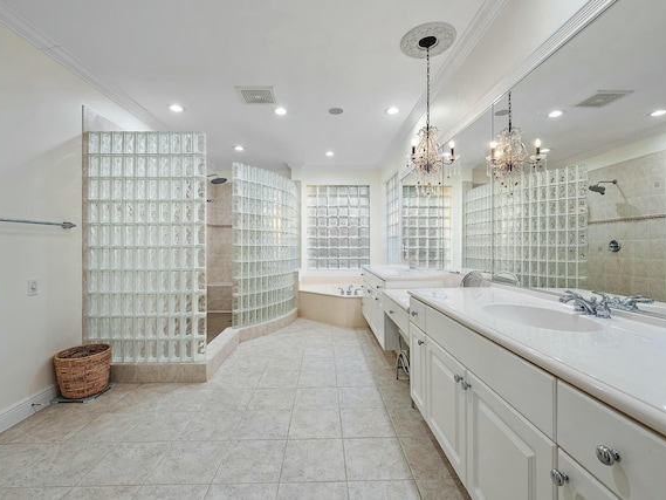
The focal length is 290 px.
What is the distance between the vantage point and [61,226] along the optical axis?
2151mm

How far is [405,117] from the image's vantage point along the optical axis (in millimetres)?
3242

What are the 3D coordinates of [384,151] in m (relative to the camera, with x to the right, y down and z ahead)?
(0.75, -1.45, 4.34)

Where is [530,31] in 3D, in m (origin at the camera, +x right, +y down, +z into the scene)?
(0.96, -1.07, 1.46)

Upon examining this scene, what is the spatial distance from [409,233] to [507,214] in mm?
1821

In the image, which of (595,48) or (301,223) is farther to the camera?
(301,223)

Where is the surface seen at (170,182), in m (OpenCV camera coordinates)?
(-1.38, -0.57, 2.44)

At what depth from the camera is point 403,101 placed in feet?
9.44

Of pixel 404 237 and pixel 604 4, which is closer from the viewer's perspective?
pixel 604 4

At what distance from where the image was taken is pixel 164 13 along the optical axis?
179cm

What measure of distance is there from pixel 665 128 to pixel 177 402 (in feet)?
9.48

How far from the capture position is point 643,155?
3.54 ft

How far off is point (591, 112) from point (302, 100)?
2.27 m

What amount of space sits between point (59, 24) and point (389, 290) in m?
3.02

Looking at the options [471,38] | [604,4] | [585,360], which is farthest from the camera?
[471,38]

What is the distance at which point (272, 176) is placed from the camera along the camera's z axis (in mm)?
3829

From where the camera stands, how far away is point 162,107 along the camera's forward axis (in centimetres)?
296

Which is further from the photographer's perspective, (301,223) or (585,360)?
(301,223)

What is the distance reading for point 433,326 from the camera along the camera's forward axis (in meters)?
1.49

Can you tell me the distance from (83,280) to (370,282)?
2.72 meters

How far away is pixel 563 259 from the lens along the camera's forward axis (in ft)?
4.58

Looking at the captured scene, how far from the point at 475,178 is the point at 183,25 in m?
2.22

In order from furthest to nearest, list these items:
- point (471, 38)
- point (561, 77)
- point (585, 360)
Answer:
point (471, 38)
point (561, 77)
point (585, 360)
